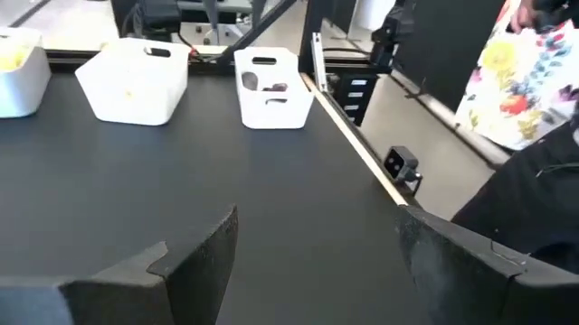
1. Less than 0.3 meters from the camera: is that where the point at <271, 203> is?
nope
2. how far the point at <496, 148> from the point at <500, 132>
(Unit: m)
0.215
3. Give me the direct distance from the point at <333, 152> to the point at <271, 203>. (Unit: m)
0.179
4. From this vantage point, how far off is the point at <97, 123>? (Unit: m)
0.498
5. quick q: the point at <9, 134> farther from cam than the point at <89, 204>?
yep
6. The point at <333, 152> is how far from the camera? (Unit: m)
0.540
7. Distance of the point at <500, 132> from the lens? (Unit: m)
2.518
